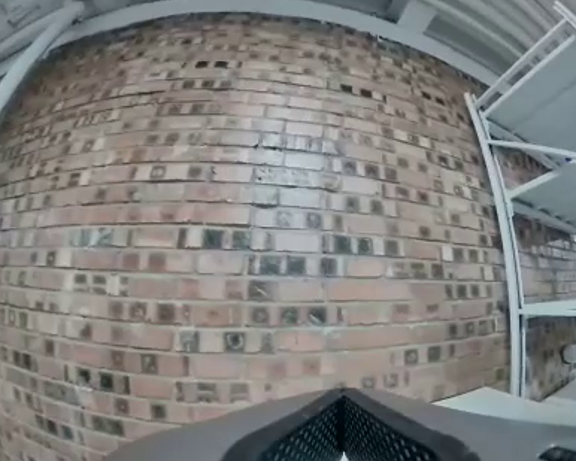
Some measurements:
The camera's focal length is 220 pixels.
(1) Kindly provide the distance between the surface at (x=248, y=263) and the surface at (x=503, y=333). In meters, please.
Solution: roughly 0.868 m
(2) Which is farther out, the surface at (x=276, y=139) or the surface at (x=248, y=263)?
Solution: the surface at (x=276, y=139)
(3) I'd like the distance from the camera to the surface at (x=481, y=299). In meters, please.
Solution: roughly 0.534 m
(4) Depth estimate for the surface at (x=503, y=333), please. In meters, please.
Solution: roughly 0.492 m
